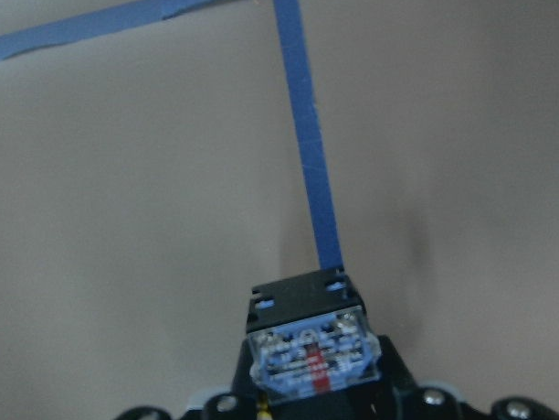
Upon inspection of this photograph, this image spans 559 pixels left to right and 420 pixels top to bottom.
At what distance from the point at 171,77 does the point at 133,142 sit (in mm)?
32

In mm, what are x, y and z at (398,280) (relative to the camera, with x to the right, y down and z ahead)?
(50, 29, 177)

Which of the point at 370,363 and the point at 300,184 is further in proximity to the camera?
the point at 300,184

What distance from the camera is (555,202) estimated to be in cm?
16.7

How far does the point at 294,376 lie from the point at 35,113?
0.507 ft

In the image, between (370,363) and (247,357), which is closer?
(370,363)

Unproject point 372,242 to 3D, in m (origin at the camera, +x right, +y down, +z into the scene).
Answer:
(0.039, 0.013, 0.176)

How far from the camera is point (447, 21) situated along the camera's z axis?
0.530 feet

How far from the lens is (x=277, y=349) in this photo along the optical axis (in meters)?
0.119

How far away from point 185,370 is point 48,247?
0.083 m

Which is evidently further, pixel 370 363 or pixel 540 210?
pixel 540 210

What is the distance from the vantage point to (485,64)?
0.532 feet

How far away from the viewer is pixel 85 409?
0.660 ft

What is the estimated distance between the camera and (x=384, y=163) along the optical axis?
6.74 inches

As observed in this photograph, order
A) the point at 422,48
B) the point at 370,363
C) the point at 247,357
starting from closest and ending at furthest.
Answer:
the point at 370,363 → the point at 247,357 → the point at 422,48

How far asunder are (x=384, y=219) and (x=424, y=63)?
6.3 centimetres

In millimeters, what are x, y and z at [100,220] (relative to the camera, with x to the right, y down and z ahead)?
(-79, 5, 187)

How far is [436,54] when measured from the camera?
16.3 centimetres

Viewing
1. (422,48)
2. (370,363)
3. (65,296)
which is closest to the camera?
(370,363)

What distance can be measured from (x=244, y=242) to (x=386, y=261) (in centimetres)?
6.0

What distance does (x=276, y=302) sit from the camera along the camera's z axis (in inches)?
5.35

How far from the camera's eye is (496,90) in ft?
0.535

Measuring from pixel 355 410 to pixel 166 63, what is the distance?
0.477ft
